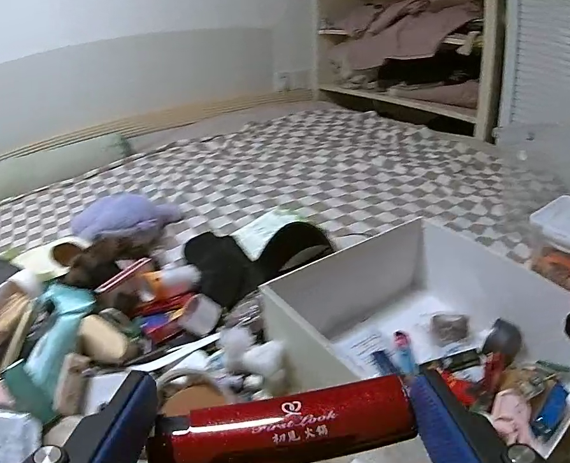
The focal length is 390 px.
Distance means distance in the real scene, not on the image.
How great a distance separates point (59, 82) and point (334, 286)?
114.1 centimetres

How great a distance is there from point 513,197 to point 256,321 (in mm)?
563

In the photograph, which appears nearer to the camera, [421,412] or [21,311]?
[421,412]

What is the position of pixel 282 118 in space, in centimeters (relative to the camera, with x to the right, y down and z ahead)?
(-0.9, -43.4, 145.7)

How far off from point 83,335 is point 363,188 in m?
0.695

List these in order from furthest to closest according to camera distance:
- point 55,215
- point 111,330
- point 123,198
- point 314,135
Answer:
point 314,135
point 55,215
point 123,198
point 111,330

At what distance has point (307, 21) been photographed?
1550mm

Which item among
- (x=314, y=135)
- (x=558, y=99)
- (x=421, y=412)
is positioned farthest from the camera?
(x=314, y=135)

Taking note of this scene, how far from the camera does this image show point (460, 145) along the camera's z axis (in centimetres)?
113.1

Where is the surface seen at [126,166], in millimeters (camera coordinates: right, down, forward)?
(-469, -201, 1091)

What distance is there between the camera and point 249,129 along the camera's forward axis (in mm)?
1338

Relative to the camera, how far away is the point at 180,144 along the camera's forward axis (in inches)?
47.69

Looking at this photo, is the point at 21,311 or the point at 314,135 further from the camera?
the point at 314,135

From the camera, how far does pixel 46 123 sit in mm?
1084

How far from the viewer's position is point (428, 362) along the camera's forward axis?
0.411m

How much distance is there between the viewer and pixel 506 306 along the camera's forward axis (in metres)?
0.432

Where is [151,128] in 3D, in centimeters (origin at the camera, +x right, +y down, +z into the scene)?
(-47.9, -38.2, 133.1)

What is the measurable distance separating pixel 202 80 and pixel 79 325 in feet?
4.092

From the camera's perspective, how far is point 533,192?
61.7 centimetres

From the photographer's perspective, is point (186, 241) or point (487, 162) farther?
point (487, 162)

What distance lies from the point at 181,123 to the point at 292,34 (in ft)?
2.050

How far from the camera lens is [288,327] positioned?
37.5cm

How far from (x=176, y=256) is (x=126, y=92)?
850mm
